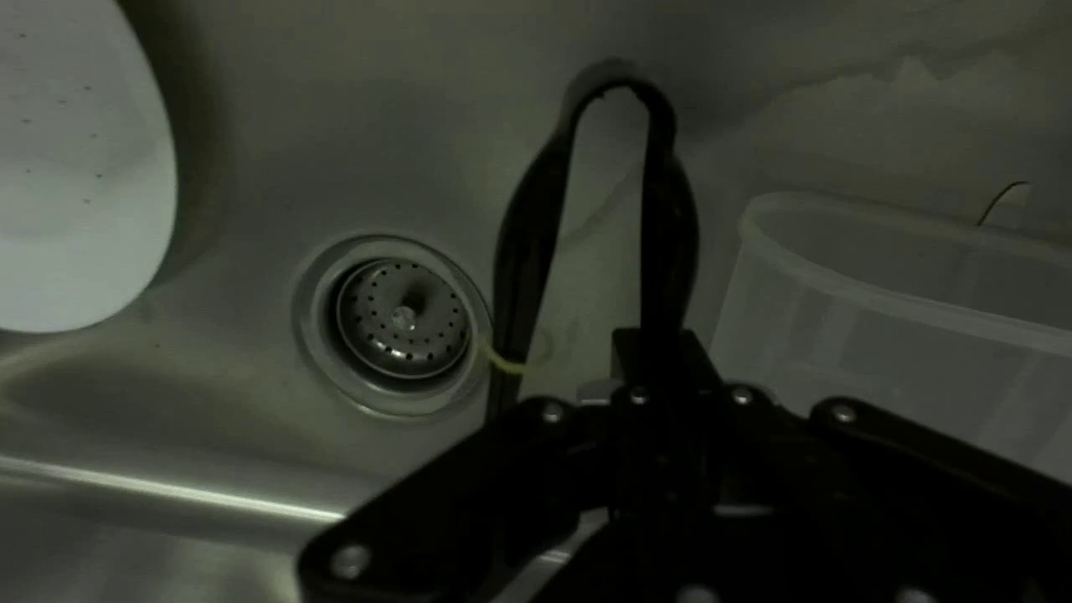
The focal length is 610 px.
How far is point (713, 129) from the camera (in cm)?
27.8
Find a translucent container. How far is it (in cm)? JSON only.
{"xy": [894, 308], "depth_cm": 19.5}
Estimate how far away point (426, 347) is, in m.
0.350
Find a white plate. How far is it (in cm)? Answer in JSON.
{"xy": [87, 152], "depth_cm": 29.0}
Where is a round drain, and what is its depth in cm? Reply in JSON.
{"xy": [404, 321], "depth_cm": 34.4}
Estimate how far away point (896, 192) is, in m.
0.279
